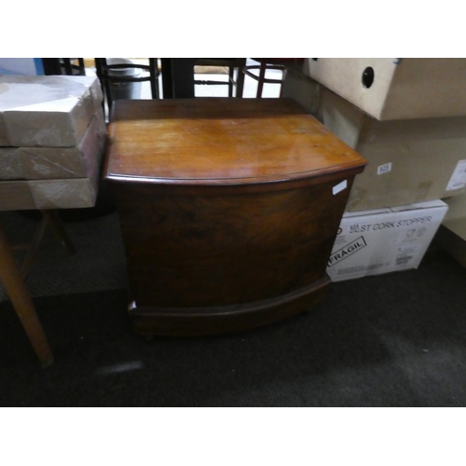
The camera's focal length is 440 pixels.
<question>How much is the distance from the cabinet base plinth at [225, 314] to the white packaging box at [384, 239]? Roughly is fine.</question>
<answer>Estimated: 60cm.</answer>
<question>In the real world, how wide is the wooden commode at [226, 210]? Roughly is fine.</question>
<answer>Somewhere near 59cm.</answer>
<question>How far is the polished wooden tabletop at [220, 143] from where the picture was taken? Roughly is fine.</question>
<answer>Maybe 105cm.</answer>
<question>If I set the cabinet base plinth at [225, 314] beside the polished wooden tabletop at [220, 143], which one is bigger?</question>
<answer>The bigger one is the polished wooden tabletop.</answer>
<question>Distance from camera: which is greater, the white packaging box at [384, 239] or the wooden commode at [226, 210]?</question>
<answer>The more distant is the white packaging box.</answer>
